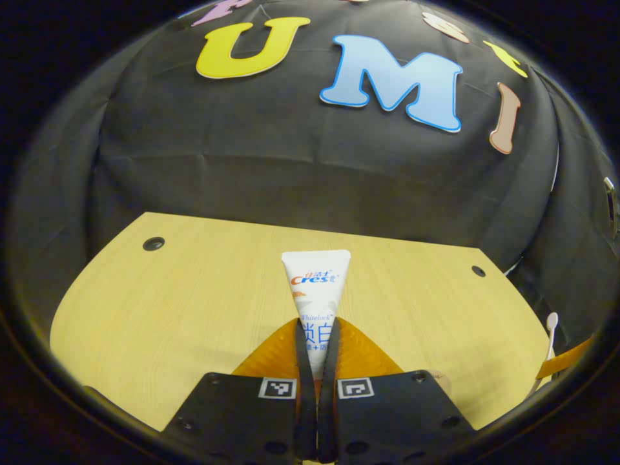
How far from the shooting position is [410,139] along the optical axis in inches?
17.79

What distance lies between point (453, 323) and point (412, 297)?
11.8cm

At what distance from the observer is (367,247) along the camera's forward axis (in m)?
0.528

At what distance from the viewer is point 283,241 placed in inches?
19.68

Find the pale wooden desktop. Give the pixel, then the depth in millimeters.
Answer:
[175, 304], 272 millimeters

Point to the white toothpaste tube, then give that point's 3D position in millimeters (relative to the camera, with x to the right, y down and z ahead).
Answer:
(316,290), at (4, 45, 134)

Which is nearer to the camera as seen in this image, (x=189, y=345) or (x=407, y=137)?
(x=189, y=345)

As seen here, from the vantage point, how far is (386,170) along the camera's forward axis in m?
0.500

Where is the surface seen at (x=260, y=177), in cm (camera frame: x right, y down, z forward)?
(-12.9, -16.3, 50.5)

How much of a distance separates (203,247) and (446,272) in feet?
2.033

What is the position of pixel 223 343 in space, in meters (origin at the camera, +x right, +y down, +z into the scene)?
(-0.124, 0.177, 0.231)

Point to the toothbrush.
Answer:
(552,320)

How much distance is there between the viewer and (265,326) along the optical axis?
0.904 ft

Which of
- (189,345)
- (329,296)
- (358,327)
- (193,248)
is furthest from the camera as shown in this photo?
(193,248)

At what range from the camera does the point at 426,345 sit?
0.260 meters

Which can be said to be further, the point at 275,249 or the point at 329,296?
the point at 275,249

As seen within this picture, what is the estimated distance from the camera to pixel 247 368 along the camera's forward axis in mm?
78

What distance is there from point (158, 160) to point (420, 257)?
2.781 ft

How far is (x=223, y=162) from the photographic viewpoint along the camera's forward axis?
1.583 ft

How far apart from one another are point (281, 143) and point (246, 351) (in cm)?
49.8
